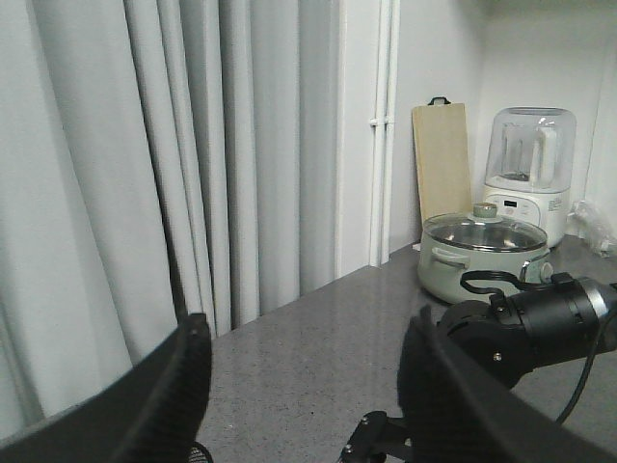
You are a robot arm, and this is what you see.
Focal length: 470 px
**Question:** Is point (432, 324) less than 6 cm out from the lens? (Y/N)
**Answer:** N

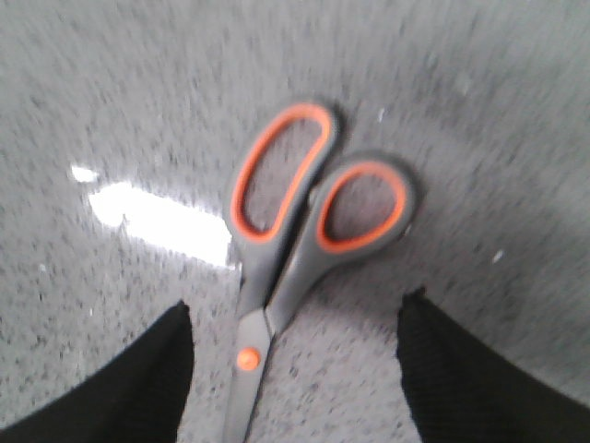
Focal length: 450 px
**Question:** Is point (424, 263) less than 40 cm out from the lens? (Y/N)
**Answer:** Y

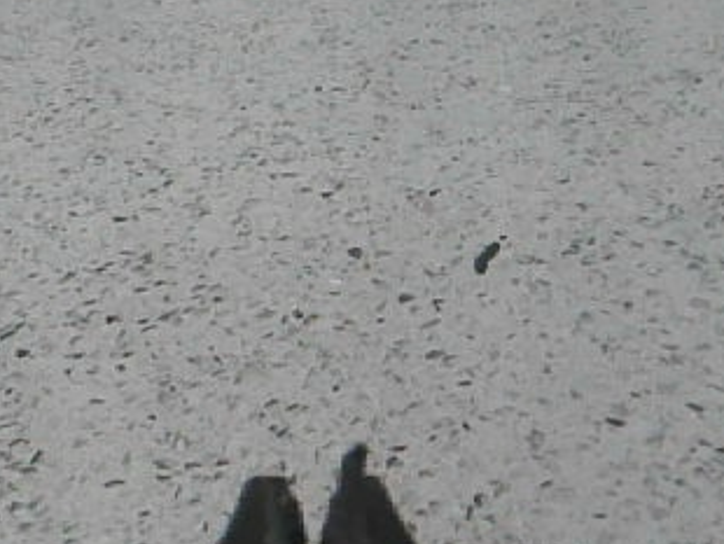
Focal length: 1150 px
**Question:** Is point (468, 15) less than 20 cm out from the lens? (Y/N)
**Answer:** N

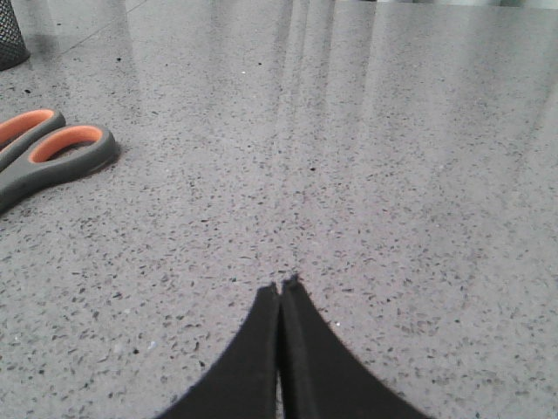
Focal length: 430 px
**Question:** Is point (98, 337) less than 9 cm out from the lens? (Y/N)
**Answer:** N

